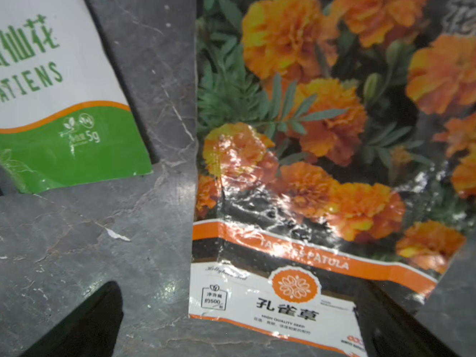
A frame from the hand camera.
Ignoring left-right and up-down, how far ahead of the fingers along the approach axis is the flower-field packet at (x=0, y=28) in m? -> Close to 0.051 meters.
Side offset from my fingertips to the flower-field packet at (x=0, y=28) in m? -> Roughly 0.103 meters to the left.
Vertical misalignment, gripper frame, to the flower-field packet at (x=0, y=28): how much and which way in m? -> Just 0.087 meters up.
